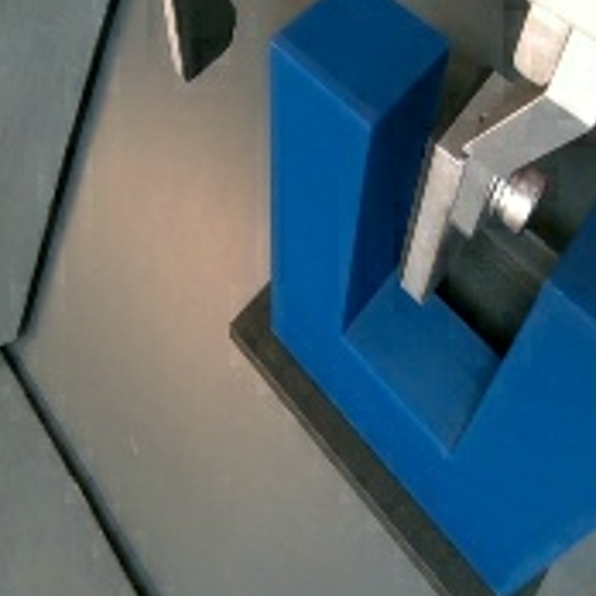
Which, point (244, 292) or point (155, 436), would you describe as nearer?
point (244, 292)

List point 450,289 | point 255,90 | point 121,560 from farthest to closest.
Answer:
point 121,560
point 255,90
point 450,289

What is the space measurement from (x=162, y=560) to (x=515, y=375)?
230mm

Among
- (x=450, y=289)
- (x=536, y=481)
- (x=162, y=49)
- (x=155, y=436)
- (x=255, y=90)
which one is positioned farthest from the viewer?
(x=155, y=436)

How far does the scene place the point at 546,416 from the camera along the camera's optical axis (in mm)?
113

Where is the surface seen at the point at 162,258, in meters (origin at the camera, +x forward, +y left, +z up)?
(0.272, 0.070, 0.015)

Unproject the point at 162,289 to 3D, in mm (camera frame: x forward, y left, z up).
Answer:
(273, 70, 3)

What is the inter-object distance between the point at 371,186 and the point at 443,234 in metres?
0.018

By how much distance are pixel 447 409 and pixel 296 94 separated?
80 mm

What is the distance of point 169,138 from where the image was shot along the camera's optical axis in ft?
0.862

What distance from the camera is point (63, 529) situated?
303 mm

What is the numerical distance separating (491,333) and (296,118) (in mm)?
99

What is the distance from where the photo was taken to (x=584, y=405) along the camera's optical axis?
0.339 feet

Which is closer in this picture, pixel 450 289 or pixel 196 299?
pixel 450 289

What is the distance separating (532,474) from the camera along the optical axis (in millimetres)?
126

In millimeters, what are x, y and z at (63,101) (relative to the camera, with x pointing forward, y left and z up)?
(281, 128, 81)

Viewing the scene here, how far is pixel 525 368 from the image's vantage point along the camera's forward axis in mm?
110

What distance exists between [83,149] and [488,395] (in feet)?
0.826

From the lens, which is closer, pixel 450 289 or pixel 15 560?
pixel 450 289

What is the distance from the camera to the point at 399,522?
0.581ft

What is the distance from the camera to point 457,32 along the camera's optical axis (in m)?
0.189

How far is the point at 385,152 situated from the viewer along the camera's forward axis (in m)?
0.121

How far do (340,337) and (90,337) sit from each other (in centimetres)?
19.4
